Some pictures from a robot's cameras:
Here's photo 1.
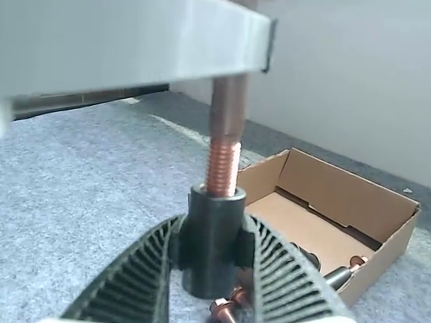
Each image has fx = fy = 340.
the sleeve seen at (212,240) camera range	0.109 meters
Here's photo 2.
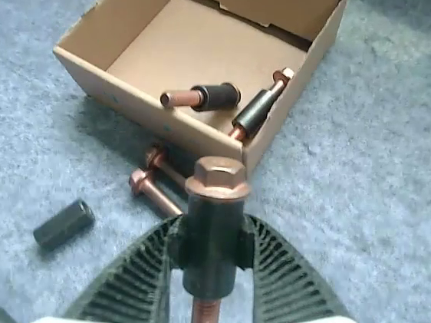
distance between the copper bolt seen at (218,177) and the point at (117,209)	0.153 meters
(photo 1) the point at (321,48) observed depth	0.489 meters
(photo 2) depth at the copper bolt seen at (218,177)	0.108 meters
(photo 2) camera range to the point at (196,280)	0.113 meters
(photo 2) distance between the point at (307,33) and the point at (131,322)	0.252 meters
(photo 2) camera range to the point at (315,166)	0.239 meters
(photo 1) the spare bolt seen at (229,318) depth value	0.248 meters
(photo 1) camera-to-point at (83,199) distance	0.397 meters
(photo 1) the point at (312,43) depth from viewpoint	0.496 meters
